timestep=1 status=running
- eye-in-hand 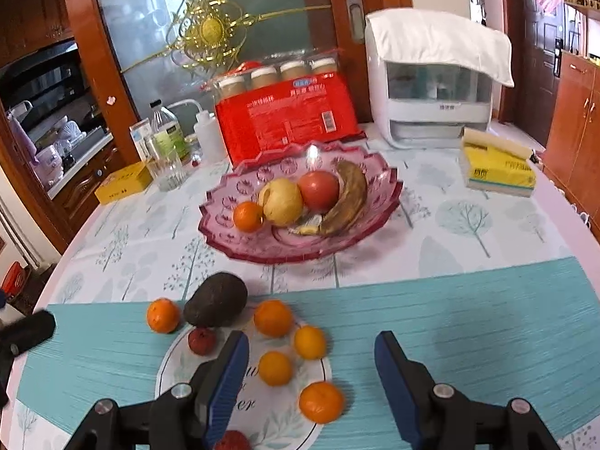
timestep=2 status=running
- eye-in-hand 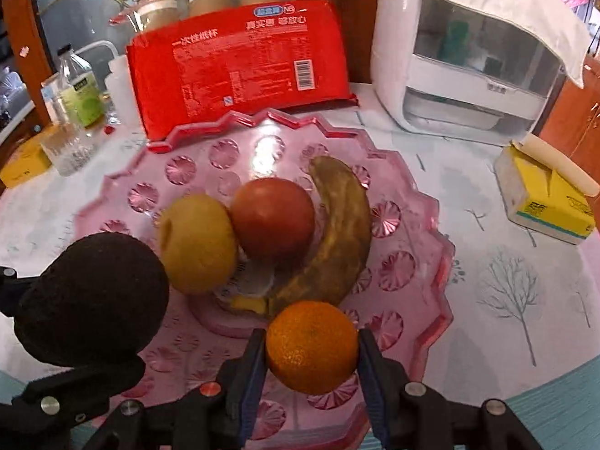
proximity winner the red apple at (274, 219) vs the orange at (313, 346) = the orange
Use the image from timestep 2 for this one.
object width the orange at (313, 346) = 3.5 centimeters
